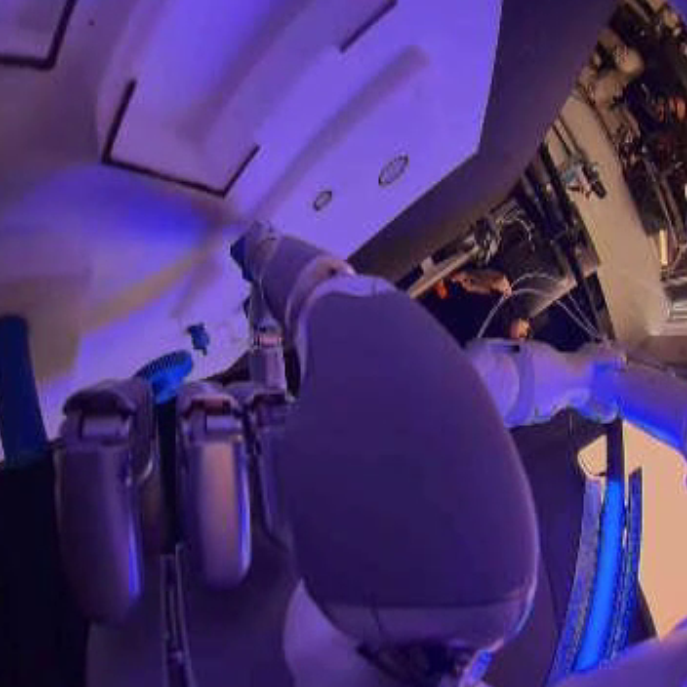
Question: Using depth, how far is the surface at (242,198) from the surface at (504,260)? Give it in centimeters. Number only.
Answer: 165.8

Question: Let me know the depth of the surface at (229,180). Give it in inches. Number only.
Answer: 2.7

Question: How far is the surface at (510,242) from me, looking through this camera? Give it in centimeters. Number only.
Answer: 133.1

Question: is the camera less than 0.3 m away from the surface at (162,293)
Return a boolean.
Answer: true

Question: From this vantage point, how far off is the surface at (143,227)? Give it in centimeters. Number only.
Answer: 7.7

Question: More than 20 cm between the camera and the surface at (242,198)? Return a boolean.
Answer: false

